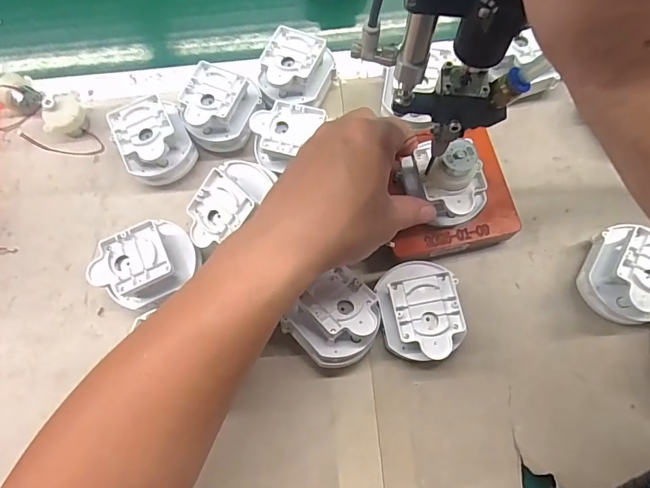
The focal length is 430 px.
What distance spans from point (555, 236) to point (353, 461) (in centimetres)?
23.6

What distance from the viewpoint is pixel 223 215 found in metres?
0.319

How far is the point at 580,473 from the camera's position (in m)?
0.297

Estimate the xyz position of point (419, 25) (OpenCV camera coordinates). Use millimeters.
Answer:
(41, -95, 186)

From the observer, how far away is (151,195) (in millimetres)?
376

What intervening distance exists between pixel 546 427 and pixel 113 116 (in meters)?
0.403

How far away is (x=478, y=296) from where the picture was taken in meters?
0.339

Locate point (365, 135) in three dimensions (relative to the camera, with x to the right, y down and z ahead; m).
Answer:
(0.023, -0.061, 0.241)

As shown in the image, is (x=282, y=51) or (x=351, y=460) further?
(x=282, y=51)

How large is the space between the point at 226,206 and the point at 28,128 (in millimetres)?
222

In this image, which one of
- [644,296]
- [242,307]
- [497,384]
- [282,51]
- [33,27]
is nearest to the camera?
[242,307]

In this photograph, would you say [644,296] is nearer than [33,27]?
Yes

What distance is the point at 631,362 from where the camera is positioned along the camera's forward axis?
319 mm

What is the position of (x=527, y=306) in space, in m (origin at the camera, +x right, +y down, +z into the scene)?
(0.158, 0.049, 0.335)

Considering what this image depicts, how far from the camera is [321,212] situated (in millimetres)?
225

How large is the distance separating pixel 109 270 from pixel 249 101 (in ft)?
0.580

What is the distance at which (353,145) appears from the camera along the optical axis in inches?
9.36

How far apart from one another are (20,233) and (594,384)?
18.84 inches

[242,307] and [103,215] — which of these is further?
[103,215]

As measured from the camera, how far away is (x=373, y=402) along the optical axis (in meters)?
0.317

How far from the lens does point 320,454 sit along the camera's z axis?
0.310 meters

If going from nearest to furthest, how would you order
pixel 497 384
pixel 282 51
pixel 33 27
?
pixel 497 384, pixel 282 51, pixel 33 27

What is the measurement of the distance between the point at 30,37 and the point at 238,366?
438 mm
